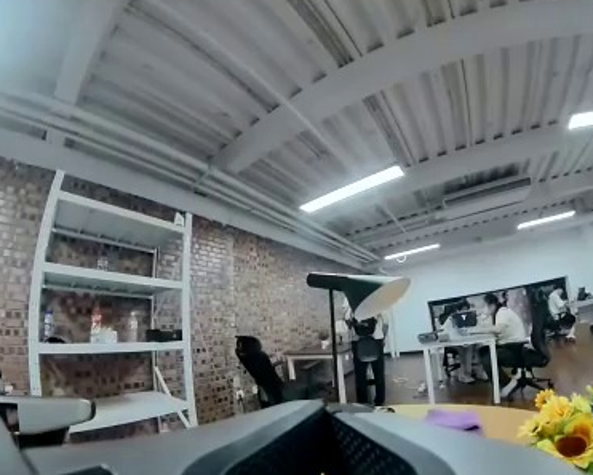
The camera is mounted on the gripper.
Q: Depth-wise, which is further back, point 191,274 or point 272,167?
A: Point 272,167.
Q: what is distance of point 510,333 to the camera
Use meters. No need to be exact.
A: Roughly 1.8 m.
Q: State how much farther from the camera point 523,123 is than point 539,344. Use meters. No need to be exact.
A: Roughly 0.5 m.
